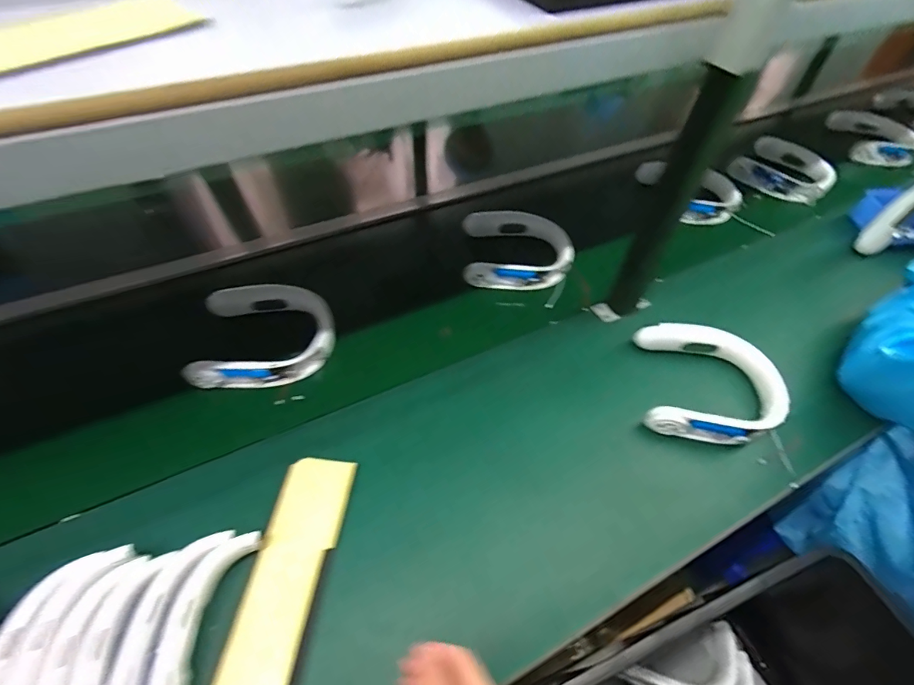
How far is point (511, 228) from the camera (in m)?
0.84
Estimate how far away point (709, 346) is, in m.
0.65
